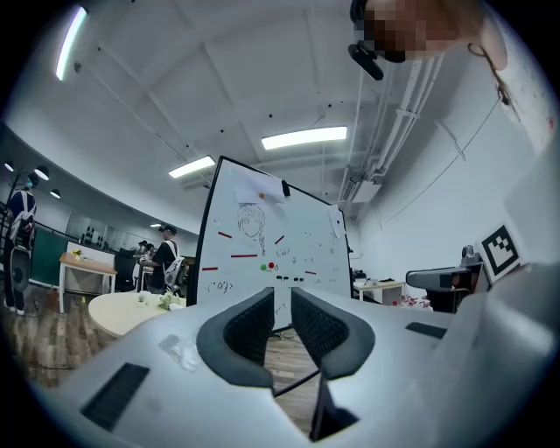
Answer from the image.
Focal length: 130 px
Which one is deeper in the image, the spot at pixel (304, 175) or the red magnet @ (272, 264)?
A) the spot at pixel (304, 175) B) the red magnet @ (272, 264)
A
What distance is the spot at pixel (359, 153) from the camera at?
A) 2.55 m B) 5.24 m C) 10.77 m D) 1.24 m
A
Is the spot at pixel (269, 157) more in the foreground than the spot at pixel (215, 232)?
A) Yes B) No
B
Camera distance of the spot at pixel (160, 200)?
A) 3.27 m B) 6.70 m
A
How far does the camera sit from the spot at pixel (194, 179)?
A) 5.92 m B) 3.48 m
B
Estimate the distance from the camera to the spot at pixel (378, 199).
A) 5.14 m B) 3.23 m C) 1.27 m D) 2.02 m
B
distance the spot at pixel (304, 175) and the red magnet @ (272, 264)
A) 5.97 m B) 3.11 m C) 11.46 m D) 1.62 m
B
